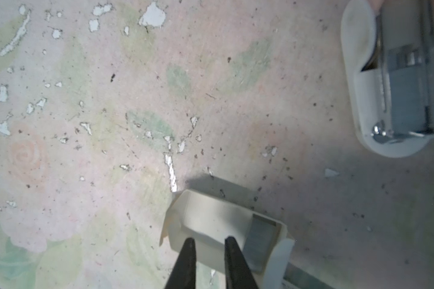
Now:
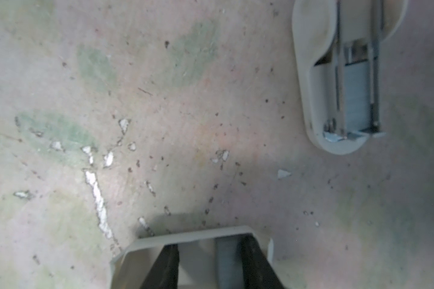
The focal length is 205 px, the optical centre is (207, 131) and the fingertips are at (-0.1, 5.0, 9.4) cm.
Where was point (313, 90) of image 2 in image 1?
[360, 94]
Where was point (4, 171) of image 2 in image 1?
[116, 150]
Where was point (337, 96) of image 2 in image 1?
[384, 98]
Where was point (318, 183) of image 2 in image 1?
[370, 187]
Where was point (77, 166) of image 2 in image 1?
[160, 150]
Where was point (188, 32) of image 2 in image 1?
[246, 49]
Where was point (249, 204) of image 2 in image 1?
[295, 198]
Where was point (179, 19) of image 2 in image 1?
[239, 40]
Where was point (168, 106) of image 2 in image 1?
[227, 107]
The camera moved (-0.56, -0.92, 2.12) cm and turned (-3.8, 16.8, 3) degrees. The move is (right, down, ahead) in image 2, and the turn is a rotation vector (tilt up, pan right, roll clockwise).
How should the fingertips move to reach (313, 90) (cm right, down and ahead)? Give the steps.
Same point in image 1: (360, 94)
Lens distortion: small
With the camera's turn undone = (360, 94) rotated by (3.8, -16.8, -3) degrees = (281, 81)
Disparity in x = 281 − 313 = -32 px
Pixels from centre = 281 − 207 = 74 px
Depth = (focal length × move right − pixels from centre × move ahead) / disparity = (205 × (-0.56) − 74 × 2.12) / (-32) = (-114.8 − 156.88) / (-32) = -271.68 / (-32) = 8.5 cm
Right of the camera = (x − centre x) × depth / focal length = (313 − 207) × 8.5 / 205 = 4.4 cm
Down from the camera = (y − centre y) × depth / focal length = (90 − 131) × 8.5 / 205 = -1.7 cm
From the fingertips = (right, down, depth) − fingertips = (4.4, -1.7, 8.5) − (-0.1, 5.0, 9.4) = (4.5, -6.7, -0.9) cm
Is that point where the fingertips would close? no
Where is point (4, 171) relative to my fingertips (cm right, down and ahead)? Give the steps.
Same point in image 1: (116, 150)
Lens distortion: small
With the camera's turn undone = (116, 150) rotated by (3.8, -16.8, -3) degrees = (32, 146)
Disparity in x = 32 − 4 = 28 px
Pixels from centre = 32 − 207 = -175 px
Depth = (focal length × move right − pixels from centre × move ahead) / disparity = (205 × (-0.56) − (-175) × 2.12) / 28 = (-114.8 − (-371)) / 28 = 256.2 / 28 = 9.2 cm
Right of the camera = (x − centre x) × depth / focal length = (4 − 207) × 9.2 / 205 = -9.1 cm
Down from the camera = (y − centre y) × depth / focal length = (171 − 131) × 9.2 / 205 = 1.8 cm
From the fingertips = (right, down, depth) − fingertips = (-9.1, 1.8, 9.2) − (-0.1, 5.0, 9.4) = (-9.0, -3.2, -0.2) cm
Is that point where the fingertips would close? no
